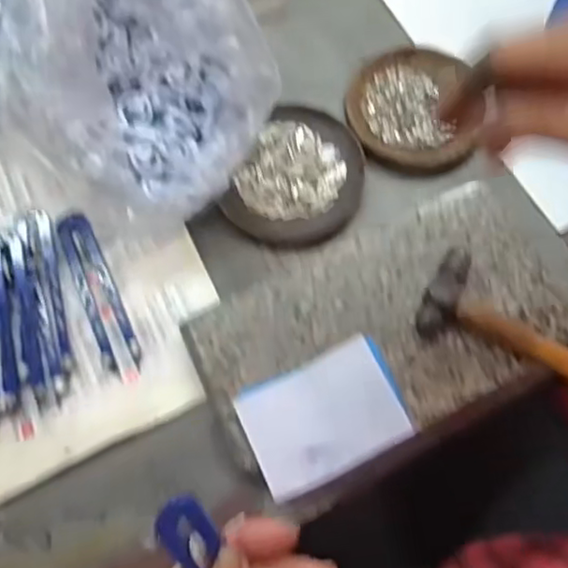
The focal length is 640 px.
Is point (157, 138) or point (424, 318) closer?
point (424, 318)

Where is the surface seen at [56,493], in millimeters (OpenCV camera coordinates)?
(-140, 127, 424)

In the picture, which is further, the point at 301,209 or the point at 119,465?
the point at 301,209

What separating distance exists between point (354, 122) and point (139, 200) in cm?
18.1

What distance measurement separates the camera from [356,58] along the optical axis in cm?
52.3

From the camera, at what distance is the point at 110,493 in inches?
16.66

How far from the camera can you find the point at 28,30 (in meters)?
0.422

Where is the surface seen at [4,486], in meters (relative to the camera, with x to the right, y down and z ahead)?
(-0.172, 0.122, 0.425)

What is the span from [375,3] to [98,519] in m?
0.463

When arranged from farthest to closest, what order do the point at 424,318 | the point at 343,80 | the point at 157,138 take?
the point at 343,80
the point at 157,138
the point at 424,318

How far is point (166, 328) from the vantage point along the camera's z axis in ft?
1.504

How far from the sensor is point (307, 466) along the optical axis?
398 mm

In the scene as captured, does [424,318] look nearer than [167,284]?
Yes

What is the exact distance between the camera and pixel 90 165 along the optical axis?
44.7 centimetres

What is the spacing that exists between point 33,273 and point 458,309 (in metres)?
0.295

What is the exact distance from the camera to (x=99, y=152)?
44.5 centimetres

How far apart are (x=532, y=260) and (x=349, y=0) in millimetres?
289

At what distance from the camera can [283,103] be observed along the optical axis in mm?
511

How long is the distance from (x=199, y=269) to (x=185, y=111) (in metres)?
0.121

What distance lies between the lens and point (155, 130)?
46.4 cm

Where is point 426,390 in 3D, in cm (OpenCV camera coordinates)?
(9.2, 6.6, 41.7)

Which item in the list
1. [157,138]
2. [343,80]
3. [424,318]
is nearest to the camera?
[424,318]

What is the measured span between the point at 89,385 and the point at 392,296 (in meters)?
0.212
